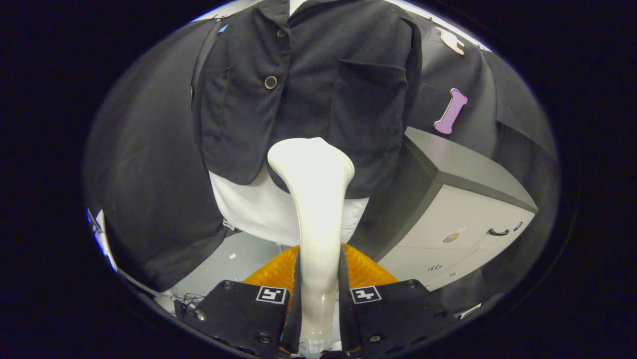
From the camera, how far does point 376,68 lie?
0.144 m

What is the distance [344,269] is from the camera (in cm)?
9.3

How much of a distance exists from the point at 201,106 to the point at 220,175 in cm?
16.9

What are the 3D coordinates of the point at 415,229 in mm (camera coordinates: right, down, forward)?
(127, 74, 184)

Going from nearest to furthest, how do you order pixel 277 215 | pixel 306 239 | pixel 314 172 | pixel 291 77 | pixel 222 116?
pixel 306 239 → pixel 314 172 → pixel 291 77 → pixel 222 116 → pixel 277 215

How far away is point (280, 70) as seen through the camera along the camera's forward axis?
6.38 inches

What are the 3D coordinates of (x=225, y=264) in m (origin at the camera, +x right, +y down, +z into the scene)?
(-0.762, 0.740, 0.912)

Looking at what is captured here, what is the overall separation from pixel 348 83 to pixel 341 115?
0.174 ft

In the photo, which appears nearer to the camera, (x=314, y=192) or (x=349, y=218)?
(x=314, y=192)

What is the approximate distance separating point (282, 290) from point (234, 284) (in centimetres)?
2.7

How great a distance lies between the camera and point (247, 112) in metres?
0.198

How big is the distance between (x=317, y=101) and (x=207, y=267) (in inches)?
56.78

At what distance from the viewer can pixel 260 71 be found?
0.544ft

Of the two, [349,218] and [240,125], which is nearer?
[240,125]

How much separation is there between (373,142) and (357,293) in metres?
0.199

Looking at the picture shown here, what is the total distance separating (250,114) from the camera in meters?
0.199

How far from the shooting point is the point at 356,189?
9.16 inches

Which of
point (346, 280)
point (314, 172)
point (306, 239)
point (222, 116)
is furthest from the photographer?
point (222, 116)

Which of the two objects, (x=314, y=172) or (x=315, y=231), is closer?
(x=315, y=231)

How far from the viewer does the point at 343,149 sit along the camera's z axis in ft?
0.683

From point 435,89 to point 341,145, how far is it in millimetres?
697

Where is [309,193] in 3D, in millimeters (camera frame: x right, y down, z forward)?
(-12, 11, 134)

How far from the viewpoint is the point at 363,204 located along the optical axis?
258 mm
